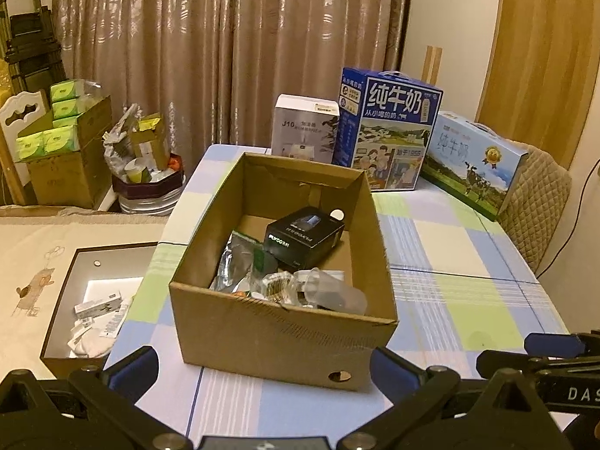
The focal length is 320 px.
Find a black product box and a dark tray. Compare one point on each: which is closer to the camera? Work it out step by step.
Black product box: at (304, 239), depth: about 46.8 cm
Dark tray: at (96, 304), depth: about 71.3 cm
Compare the depths: 46.8 < 71.3
Closer to the camera: black product box
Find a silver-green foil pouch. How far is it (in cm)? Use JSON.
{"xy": [237, 261], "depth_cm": 45.6}
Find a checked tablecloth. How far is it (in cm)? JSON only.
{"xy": [469, 300], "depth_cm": 48.6}
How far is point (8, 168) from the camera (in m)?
0.967
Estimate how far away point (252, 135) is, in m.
1.657
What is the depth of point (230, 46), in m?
1.306
